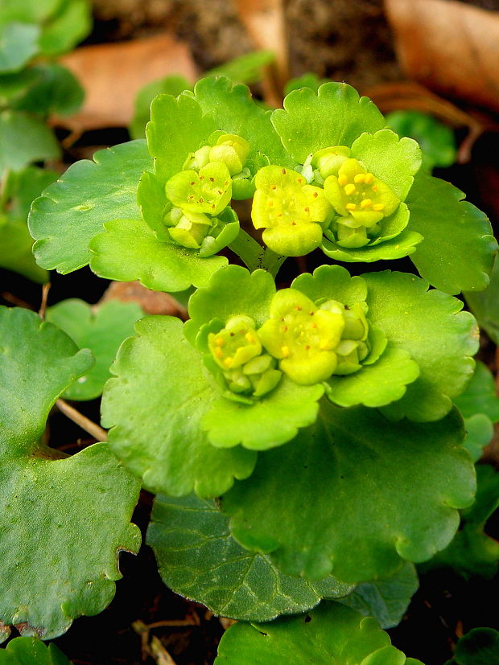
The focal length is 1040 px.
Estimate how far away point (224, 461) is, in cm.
10.9
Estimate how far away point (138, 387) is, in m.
0.11
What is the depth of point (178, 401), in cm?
11.0
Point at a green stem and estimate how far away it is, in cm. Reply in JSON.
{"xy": [256, 254], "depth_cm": 12.3}
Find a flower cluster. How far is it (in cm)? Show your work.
Position in the image: (286, 344)
Endpoints: (206, 360), (369, 328)
Span in the image = sqrt((369 - 206)^2 + (360 - 328)^2) = 166 px
True span: about 1.7 cm
Distance = focal length * true span / span in the image = 1040 * 1.7 / 166 = 10.7 cm
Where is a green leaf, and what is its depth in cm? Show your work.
Position in the image: (354, 495)
Endpoints: (231, 524), (472, 466)
Span in the image = sqrt((472 - 231)^2 + (524 - 466)^2) = 248 px
True span: about 2.7 cm
Distance = focal length * true span / span in the image = 1040 * 2.7 / 248 = 11.3 cm
